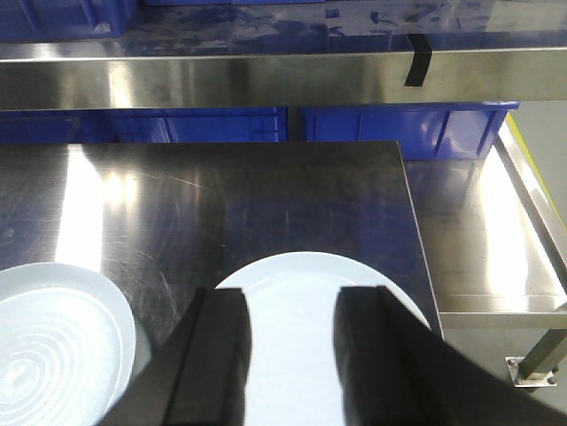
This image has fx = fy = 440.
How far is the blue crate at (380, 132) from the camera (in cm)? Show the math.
True size ~ 44.5 cm
Edge pixels: (304, 134), (498, 130)
Size in the image = sqrt((498 - 304)**2 + (134 - 130)**2) = 194 px
Depth = focal length * true size / size in the image = 440 * 44.5 / 194 = 100.9 cm
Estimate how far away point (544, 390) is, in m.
1.01
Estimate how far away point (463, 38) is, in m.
0.44
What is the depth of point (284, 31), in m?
0.48
